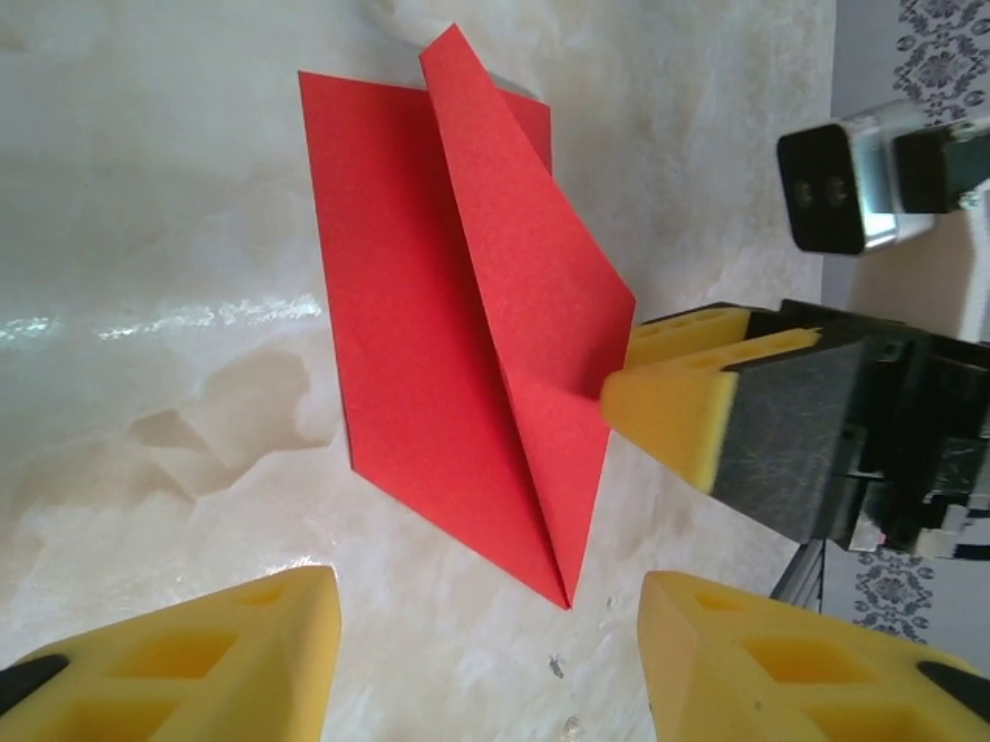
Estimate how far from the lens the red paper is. around 8.0 in
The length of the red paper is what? around 6.8 in
